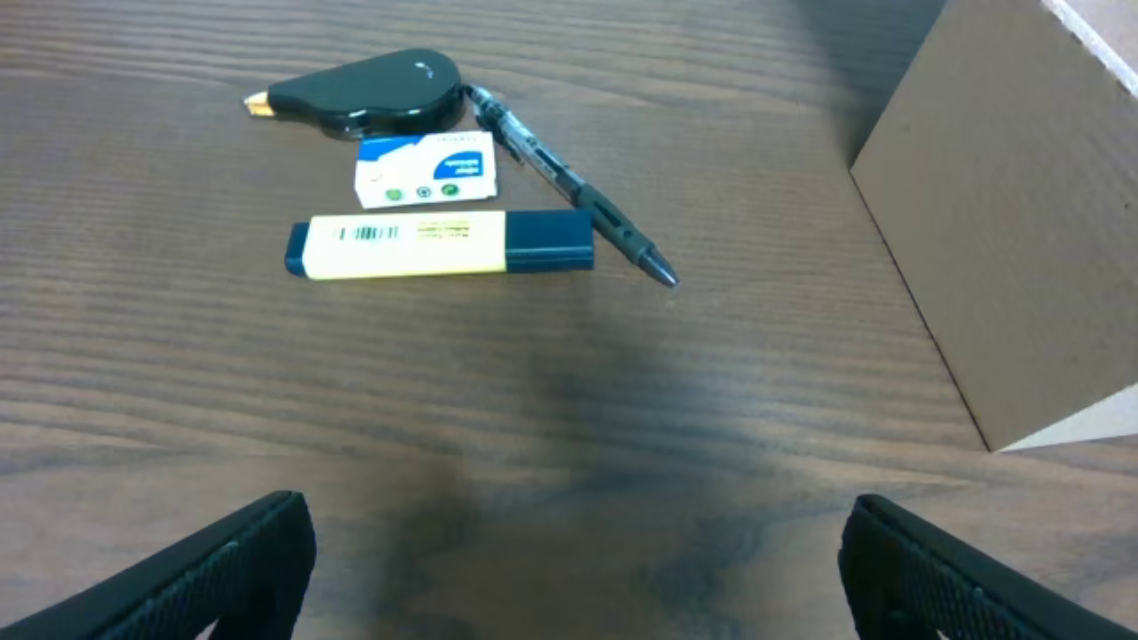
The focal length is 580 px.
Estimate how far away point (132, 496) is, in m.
0.180
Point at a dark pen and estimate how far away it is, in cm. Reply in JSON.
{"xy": [500, 121], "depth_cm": 25.9}
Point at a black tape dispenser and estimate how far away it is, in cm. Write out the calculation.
Position in the image: (388, 95)
Endpoints: (246, 103), (460, 87)
Size in pixels = sqrt((460 - 246)^2 + (103 - 87)^2) = 215 px
Real size ≈ 10.0 cm
Distance = focal length * real size / size in pixels = 580 * 10.0 / 215 = 27.0 cm
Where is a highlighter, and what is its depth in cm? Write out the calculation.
Position in the image: (388, 246)
Endpoints: (286, 249), (592, 238)
Size in pixels = sqrt((592 - 286)^2 + (249 - 238)^2) = 306 px
Real size ≈ 11.5 cm
Distance = focal length * real size / size in pixels = 580 * 11.5 / 306 = 21.8 cm
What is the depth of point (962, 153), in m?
0.188
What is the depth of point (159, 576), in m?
0.064
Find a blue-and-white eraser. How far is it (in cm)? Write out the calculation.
Position in the image: (416, 169)
Endpoints: (357, 173), (493, 165)
Size in pixels = sqrt((493 - 357)^2 + (173 - 165)^2) = 136 px
Real size ≈ 5.5 cm
Distance = focal length * real size / size in pixels = 580 * 5.5 / 136 = 23.5 cm
